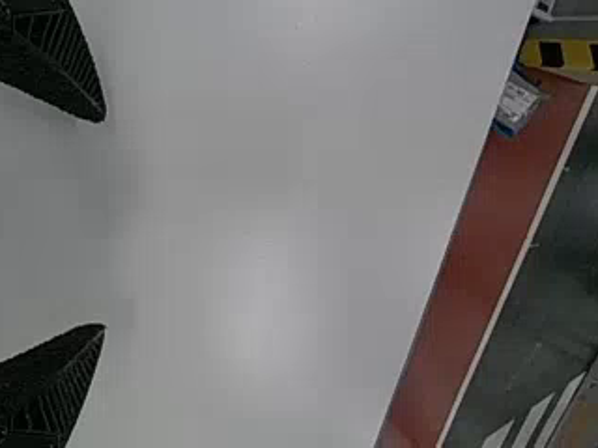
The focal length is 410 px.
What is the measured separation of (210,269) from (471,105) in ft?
0.859

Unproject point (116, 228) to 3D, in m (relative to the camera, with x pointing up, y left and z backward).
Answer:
(-0.003, 0.129, -0.277)

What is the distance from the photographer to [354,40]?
28.0 cm

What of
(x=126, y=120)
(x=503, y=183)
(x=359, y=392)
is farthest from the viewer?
(x=503, y=183)

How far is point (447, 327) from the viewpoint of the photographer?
2.495 m

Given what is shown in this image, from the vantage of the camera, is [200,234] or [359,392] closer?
[200,234]

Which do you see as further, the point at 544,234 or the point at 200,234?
the point at 544,234

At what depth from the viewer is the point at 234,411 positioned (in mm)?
378

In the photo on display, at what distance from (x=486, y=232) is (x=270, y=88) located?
2286 millimetres

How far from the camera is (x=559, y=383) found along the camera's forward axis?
5007 millimetres

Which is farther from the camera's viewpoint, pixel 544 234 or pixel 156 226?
pixel 544 234

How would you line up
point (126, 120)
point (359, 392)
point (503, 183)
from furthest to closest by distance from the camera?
1. point (503, 183)
2. point (359, 392)
3. point (126, 120)

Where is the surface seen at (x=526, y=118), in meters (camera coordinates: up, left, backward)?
(0.442, -0.943, -1.759)

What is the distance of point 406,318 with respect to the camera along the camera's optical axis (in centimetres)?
44.2

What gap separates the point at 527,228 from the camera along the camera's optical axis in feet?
8.601

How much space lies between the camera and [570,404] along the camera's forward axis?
5.748 metres

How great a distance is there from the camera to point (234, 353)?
1.147 ft

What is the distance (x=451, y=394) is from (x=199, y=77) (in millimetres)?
3264

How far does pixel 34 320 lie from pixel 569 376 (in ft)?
20.549

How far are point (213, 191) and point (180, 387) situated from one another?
0.182 meters

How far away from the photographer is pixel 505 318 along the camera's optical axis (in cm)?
302.9

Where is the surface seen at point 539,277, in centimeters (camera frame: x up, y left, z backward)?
(-39.1, -175.4, -310.8)

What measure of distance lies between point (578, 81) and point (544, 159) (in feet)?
1.394
